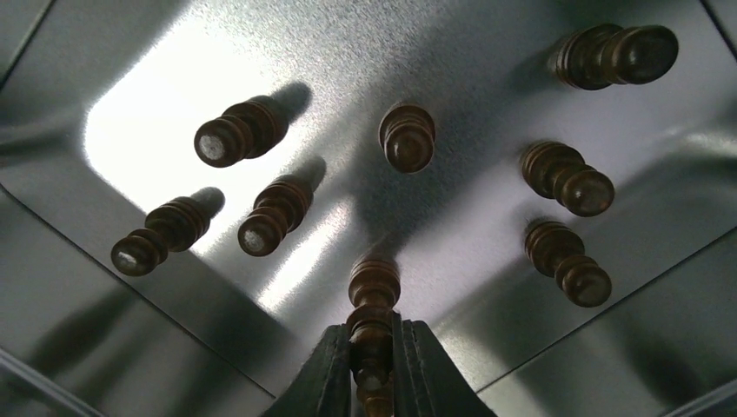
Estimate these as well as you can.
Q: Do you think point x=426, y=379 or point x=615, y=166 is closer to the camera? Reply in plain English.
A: Point x=426, y=379 is closer.
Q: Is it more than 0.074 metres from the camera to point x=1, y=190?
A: yes
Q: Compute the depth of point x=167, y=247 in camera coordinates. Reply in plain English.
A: It's about 0.104 metres away.
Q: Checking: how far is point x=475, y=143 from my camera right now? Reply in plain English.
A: Maybe 0.109 metres.
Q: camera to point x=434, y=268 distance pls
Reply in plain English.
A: I'd estimate 0.123 metres.
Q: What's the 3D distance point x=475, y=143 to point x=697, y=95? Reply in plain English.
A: The distance is about 0.061 metres.
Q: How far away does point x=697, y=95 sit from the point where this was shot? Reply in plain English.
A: 0.101 metres.
